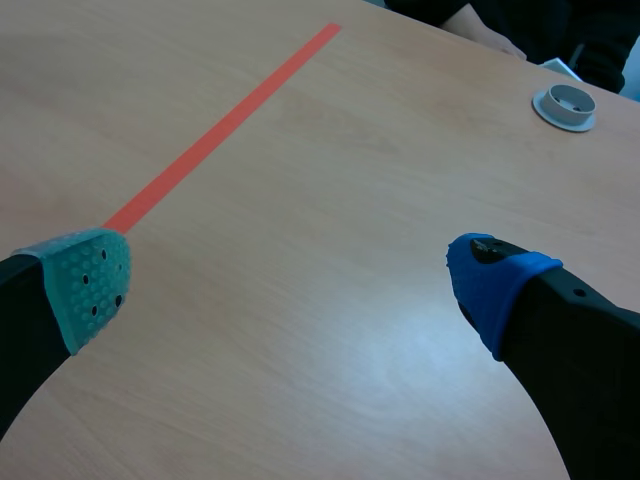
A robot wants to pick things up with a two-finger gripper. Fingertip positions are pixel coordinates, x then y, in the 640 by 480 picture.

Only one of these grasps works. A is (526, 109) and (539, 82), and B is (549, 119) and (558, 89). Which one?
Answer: B

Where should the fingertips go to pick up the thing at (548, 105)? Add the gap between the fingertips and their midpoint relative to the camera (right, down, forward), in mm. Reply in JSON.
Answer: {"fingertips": [[535, 92], [594, 124]], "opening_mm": 81, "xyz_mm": [303, -164, 490]}

